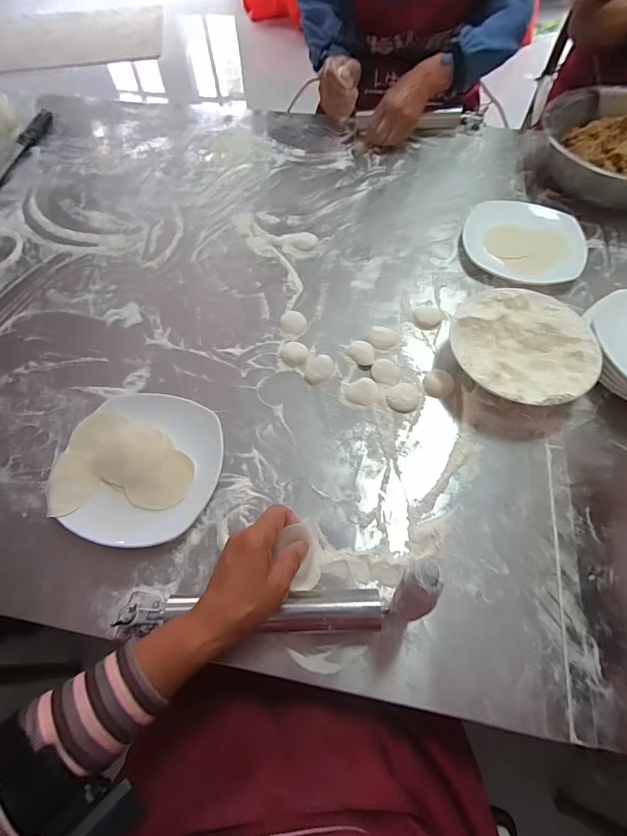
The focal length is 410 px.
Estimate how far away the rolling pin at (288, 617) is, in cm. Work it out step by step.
Endpoints: (122, 613), (388, 610)
True size ~ 25.1 cm
Size in pixels = sqrt((388 - 122)**2 + (613 - 610)**2) = 266 px
Depth = focal length * true size / size in pixels = 410 * 25.1 / 266 = 38.7 cm
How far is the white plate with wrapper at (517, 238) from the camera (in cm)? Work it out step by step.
Endpoints: (461, 231), (587, 256)
True size ~ 19.9 cm
Size in pixels = sqrt((587 - 461)**2 + (256 - 231)**2) = 128 px
Depth = focal length * true size / size in pixels = 410 * 19.9 / 128 = 63.7 cm
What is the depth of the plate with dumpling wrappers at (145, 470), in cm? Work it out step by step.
Endpoints: (51, 470), (221, 470)
True size ~ 19.7 cm
Size in pixels = 221 - 51 = 170 px
Depth = focal length * true size / size in pixels = 410 * 19.7 / 170 = 47.5 cm
